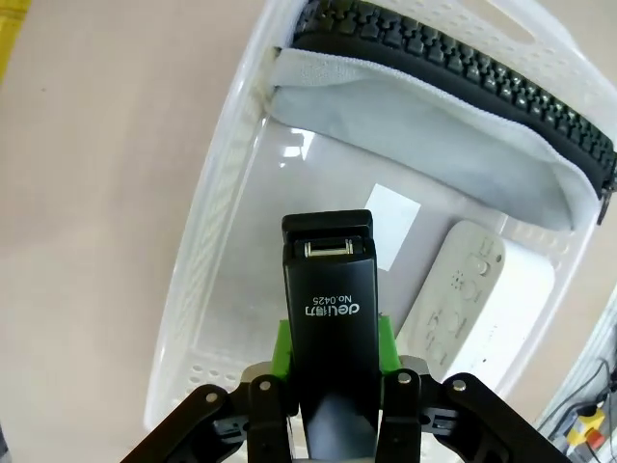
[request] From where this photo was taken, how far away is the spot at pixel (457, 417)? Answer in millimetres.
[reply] Around 88 mm
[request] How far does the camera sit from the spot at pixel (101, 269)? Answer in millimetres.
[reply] Around 212 mm
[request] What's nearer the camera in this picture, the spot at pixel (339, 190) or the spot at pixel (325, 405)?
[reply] The spot at pixel (325, 405)
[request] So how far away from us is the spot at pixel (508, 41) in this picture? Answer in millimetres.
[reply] Around 201 mm
